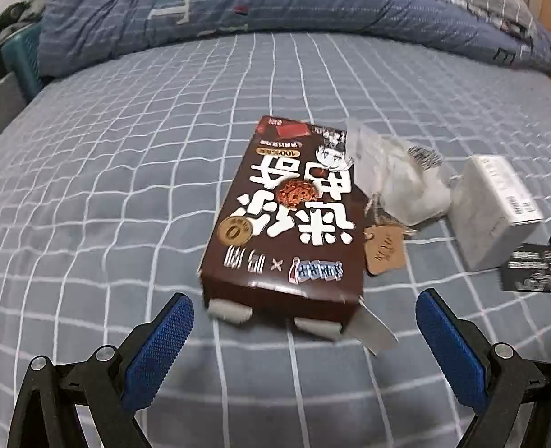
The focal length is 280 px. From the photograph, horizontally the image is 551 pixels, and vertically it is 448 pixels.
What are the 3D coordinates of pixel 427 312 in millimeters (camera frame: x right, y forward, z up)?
(59, 94, -36)

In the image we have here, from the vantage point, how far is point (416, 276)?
191 millimetres

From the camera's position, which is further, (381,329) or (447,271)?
(447,271)

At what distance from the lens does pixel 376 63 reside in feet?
1.65

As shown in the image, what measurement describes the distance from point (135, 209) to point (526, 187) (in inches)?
17.78

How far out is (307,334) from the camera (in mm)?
169

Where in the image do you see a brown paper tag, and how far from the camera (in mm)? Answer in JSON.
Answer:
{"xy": [385, 249], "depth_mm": 196}

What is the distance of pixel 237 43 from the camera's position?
597 mm

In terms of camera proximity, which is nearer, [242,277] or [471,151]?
[242,277]

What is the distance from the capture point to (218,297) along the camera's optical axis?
0.493 feet

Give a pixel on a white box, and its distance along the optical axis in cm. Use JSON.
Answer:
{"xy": [493, 213], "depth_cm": 15.1}

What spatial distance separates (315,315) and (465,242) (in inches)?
5.87

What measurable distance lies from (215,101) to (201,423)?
0.39 meters

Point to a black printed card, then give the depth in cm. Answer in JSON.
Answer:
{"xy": [535, 269], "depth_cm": 17.4}

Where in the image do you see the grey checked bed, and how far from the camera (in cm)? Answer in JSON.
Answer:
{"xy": [102, 177], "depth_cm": 27.0}

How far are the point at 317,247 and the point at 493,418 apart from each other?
12.8cm

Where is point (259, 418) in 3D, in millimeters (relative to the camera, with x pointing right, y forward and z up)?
(-12, 133, -113)

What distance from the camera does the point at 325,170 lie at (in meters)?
0.19

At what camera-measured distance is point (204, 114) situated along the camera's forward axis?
0.35 meters

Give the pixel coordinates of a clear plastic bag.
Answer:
[405, 186]

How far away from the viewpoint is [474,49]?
1.958ft

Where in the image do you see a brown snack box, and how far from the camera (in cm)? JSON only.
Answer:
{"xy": [287, 222], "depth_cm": 16.6}

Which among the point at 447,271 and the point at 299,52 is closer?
the point at 447,271
